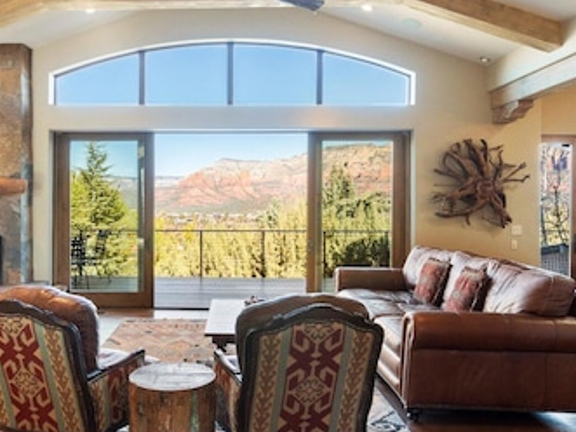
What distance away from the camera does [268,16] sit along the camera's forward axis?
695 cm

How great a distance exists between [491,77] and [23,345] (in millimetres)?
6462

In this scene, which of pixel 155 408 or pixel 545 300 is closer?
pixel 155 408

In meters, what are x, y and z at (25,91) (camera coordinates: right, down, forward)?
(-3.38, -1.60, 6.42)

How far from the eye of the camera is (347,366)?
9.01ft

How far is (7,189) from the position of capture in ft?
20.0

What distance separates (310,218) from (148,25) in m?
3.35

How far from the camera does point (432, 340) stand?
3.64 meters

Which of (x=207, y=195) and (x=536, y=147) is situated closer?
(x=536, y=147)

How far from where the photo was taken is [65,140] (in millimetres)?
6922

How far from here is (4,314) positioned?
252 cm

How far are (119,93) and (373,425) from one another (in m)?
5.26

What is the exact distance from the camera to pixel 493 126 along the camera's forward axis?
7.25 meters

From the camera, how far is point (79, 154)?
697cm

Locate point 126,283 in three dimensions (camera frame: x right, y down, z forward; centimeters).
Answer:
(-226, 92, 709)

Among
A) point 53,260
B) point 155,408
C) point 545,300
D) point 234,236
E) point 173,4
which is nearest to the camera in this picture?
point 155,408

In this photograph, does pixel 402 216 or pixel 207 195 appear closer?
pixel 402 216

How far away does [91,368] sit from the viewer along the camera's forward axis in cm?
273

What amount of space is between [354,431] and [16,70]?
5.88m

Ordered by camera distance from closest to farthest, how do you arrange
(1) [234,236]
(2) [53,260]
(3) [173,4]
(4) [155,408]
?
1. (4) [155,408]
2. (3) [173,4]
3. (2) [53,260]
4. (1) [234,236]

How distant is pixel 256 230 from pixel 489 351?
18.5 feet

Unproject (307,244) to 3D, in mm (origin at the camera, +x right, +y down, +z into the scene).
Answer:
(226, 387, 7288)

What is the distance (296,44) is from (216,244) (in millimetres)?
3630
